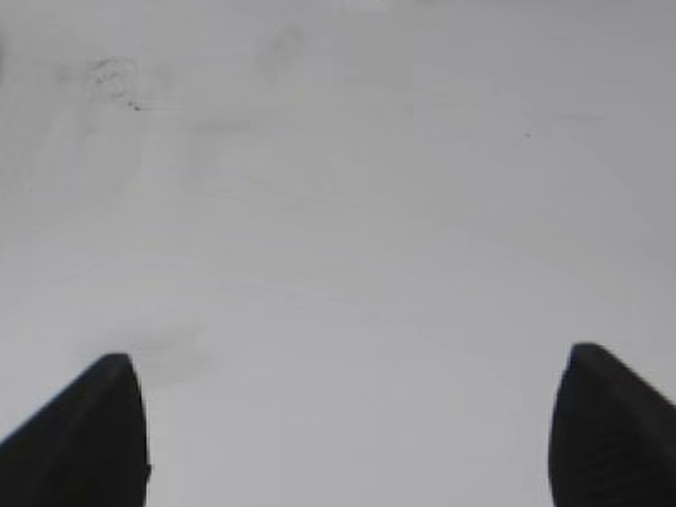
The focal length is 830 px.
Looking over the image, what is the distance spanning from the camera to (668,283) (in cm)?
40.1

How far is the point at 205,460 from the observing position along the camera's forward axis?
1.144ft

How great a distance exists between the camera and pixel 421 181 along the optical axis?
43.8 cm

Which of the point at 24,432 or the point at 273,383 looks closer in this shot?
the point at 24,432

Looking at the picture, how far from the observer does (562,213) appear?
42.6cm

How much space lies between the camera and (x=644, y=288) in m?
0.399

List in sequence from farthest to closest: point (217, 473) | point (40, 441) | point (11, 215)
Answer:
point (11, 215) → point (217, 473) → point (40, 441)

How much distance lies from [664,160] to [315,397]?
23.3 centimetres

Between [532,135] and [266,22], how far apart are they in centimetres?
17.7

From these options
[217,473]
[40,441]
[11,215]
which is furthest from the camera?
[11,215]

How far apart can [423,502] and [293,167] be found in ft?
0.619

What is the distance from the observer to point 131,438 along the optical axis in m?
0.113

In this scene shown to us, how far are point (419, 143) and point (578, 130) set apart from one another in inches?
3.52

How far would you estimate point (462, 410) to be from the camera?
0.362 metres

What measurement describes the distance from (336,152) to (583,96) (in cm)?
14.9

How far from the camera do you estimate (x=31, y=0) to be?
1.711ft

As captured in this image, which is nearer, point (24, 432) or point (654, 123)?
point (24, 432)

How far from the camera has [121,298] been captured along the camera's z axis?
394 mm

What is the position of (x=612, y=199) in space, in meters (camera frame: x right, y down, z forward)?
(0.143, -0.028, 0.431)

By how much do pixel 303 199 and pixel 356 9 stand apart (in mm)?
157

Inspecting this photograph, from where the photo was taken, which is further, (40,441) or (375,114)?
(375,114)

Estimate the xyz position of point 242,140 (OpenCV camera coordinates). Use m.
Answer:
(-0.052, -0.062, 0.454)

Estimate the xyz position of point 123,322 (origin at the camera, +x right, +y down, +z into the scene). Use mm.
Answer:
(-98, 32, 387)
